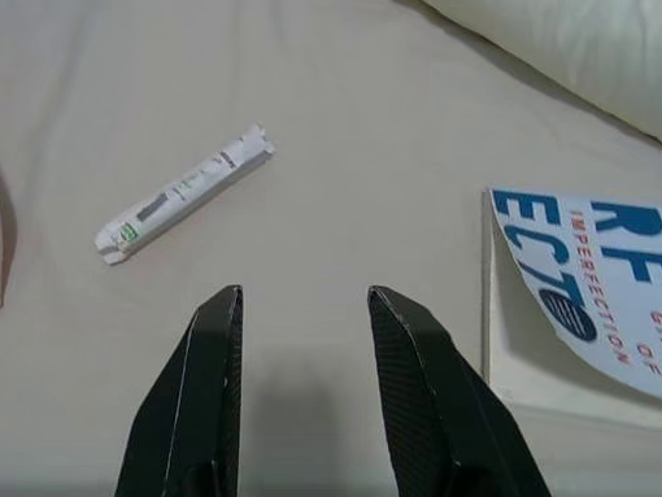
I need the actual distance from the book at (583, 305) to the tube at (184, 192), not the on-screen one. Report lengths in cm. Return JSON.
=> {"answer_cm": 25.5}
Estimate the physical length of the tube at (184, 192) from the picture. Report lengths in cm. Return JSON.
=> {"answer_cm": 14.7}
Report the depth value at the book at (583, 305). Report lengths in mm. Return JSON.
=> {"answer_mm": 289}
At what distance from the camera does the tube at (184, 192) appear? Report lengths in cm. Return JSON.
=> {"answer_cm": 37.0}
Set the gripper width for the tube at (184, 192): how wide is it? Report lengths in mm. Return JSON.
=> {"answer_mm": 25}
